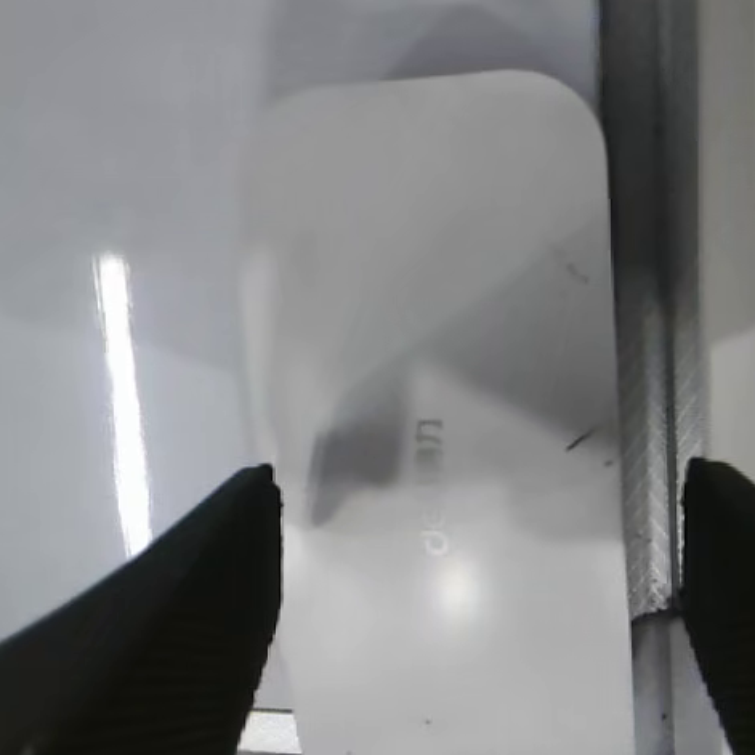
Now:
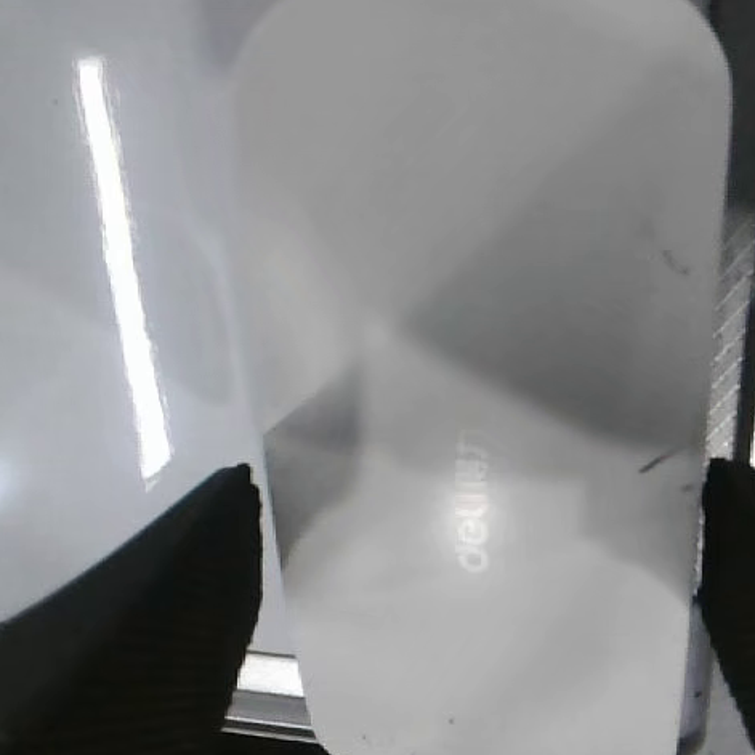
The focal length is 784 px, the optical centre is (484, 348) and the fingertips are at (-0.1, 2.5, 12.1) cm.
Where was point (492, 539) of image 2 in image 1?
[451, 528]
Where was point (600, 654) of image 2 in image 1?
[552, 635]
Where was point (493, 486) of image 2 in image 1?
[448, 473]
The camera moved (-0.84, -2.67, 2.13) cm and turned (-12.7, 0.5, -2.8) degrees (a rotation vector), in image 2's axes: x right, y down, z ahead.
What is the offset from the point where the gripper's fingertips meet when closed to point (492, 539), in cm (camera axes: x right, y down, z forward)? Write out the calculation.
Match in image 1: (451, 528)
Lens distortion: small
With the camera's turn undone = (451, 528) rotated by (12.7, -0.5, 2.8) degrees = (441, 349)
Shift in y = 349 - 539 = -190 px
Pixels from centre = 349 - 348 = 1 px
Depth = (focal length × move down - pixels from centre × move ahead) / shift = (784 × (-2.67) - 1 × 2.13) / (-190) = (-2093.28 - 2.13) / (-190) = -2095.41 / (-190) = 11.0 cm
Right of the camera = (x - centre x) × depth / focal length = (492 - 484) × 11.0 / 784 = 0.1 cm
Down from the camera = (y - centre y) × depth / focal length = (539 - 348) × 11.0 / 784 = 2.7 cm
Offset = (right, down, depth) - fingertips = (0.1, 2.7, 11.0) - (-0.1, 2.5, 12.1) = (0.2, 0.2, -1.1) cm
Would closing now pinch that exact spot? yes
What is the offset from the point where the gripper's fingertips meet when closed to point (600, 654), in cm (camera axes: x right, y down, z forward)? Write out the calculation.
Match in image 1: (552, 635)
Lens distortion: small
With the camera's turn undone = (552, 635) rotated by (12.7, -0.5, 2.8) degrees = (532, 452)
Shift in y = 452 - 654 = -202 px
Pixels from centre = 452 - 348 = 104 px
Depth = (focal length × move down - pixels from centre × move ahead) / shift = (784 × (-2.67) - 104 × 2.13) / (-202) = (-2093.28 - 221.52) / (-202) = -2314.8 / (-202) = 11.5 cm
Right of the camera = (x - centre x) × depth / focal length = (600 - 484) × 11.5 / 784 = 1.7 cm
Down from the camera = (y - centre y) × depth / focal length = (654 - 348) × 11.5 / 784 = 4.5 cm
Offset = (right, down, depth) - fingertips = (1.7, 4.5, 11.5) - (-0.1, 2.5, 12.1) = (1.8, 2.0, -0.6) cm
Would closing now pinch that exact spot? maybe
